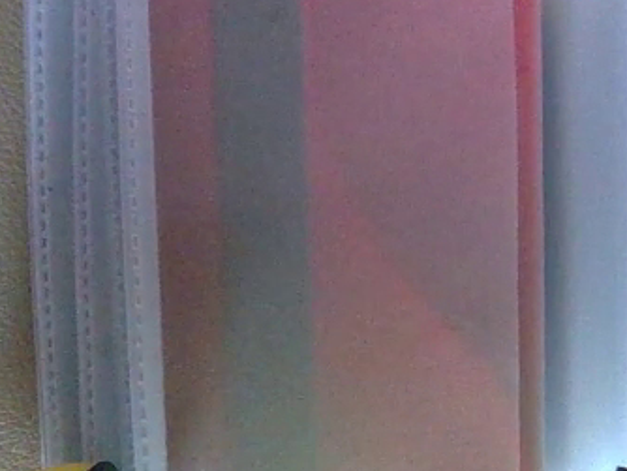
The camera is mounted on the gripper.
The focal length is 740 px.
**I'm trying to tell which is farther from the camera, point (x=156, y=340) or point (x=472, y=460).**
Point (x=472, y=460).

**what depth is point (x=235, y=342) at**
8.8 cm.

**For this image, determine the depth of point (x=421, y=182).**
9.8 cm.

